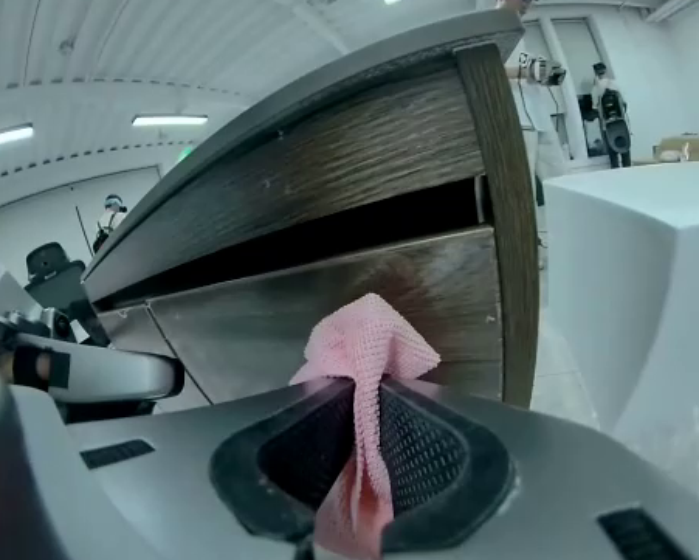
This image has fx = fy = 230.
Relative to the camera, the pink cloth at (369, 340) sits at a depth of 10.4 cm.
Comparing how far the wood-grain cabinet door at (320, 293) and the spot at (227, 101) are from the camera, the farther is the spot at (227, 101).
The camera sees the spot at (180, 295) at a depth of 20.7 cm.
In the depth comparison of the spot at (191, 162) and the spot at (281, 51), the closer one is the spot at (191, 162).
